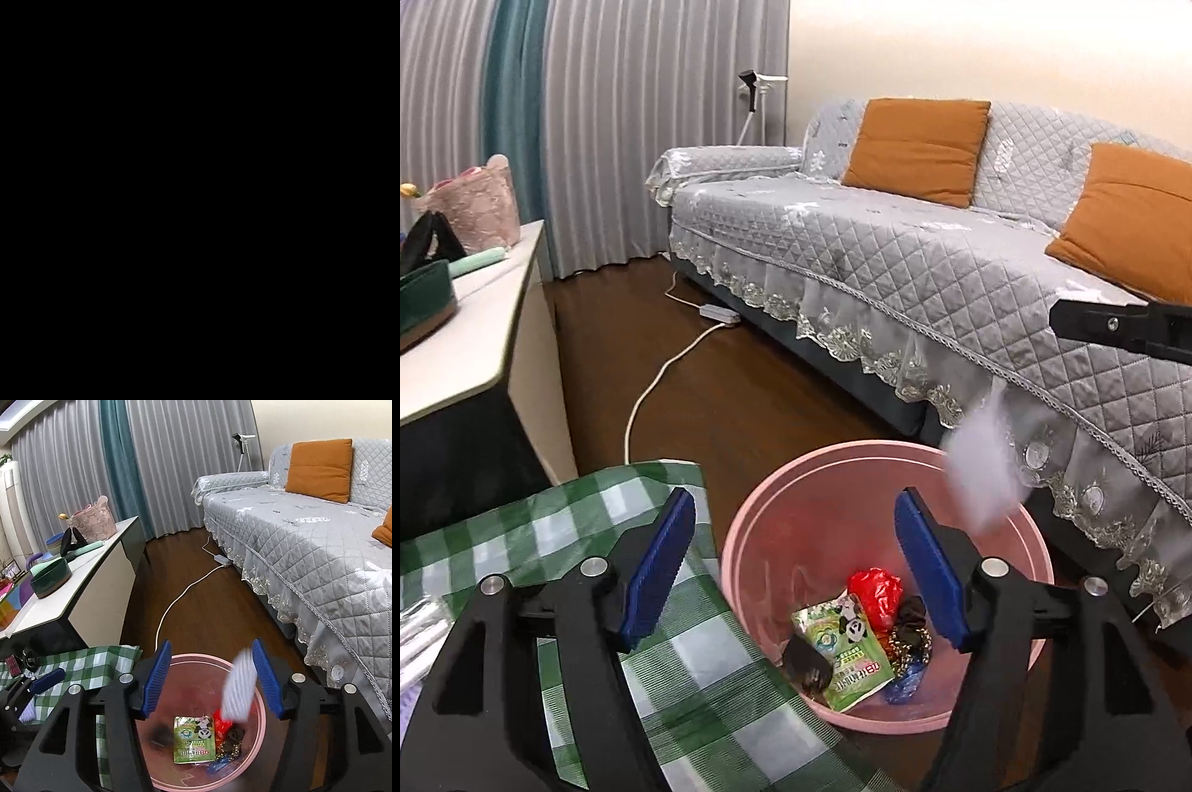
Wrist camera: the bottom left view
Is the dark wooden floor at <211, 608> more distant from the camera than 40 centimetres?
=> Yes
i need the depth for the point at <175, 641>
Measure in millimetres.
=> 740 millimetres
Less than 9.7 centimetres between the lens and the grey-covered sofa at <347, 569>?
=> No
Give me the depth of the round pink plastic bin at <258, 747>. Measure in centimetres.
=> 17.1 centimetres
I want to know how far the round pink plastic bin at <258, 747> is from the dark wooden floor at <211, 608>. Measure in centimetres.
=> 70.8 centimetres
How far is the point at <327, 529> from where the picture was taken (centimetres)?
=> 34.6 centimetres
